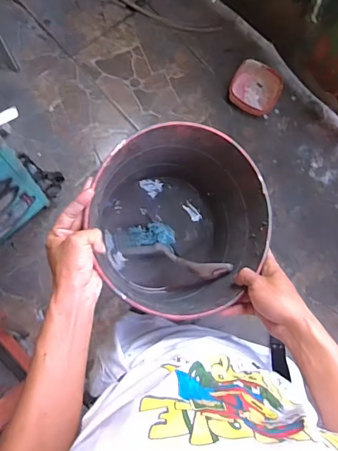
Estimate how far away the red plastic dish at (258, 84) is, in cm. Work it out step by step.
Edge pixels: (267, 65), (242, 110)
Real size: about 21.2 cm
Apparent size = sqrt((267 - 242)^2 + (110 - 65)^2) = 51 px
Focal length: about 410 px
Distance = focal length * real size / apparent size = 410 * 21.2 / 51 = 170.4 cm
